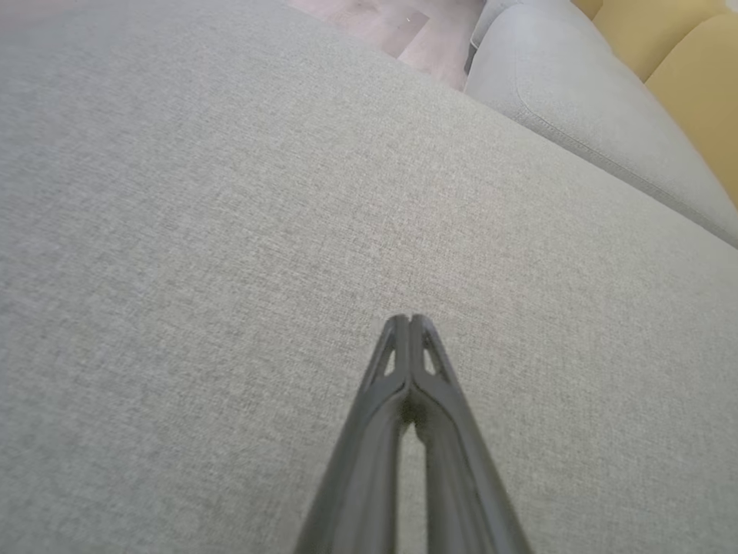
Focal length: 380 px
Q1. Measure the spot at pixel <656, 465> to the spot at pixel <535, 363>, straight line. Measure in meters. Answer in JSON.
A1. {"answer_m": 0.079}

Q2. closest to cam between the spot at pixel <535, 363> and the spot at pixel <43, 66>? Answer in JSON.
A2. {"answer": "spot at pixel <535, 363>"}

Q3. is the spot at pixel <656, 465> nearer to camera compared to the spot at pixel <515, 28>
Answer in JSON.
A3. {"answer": true}

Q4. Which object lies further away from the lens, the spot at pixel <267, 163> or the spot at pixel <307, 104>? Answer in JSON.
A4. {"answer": "spot at pixel <307, 104>"}

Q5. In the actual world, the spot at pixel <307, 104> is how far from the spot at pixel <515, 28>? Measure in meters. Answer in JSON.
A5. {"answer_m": 1.048}

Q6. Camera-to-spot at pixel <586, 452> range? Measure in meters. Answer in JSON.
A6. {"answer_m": 0.160}

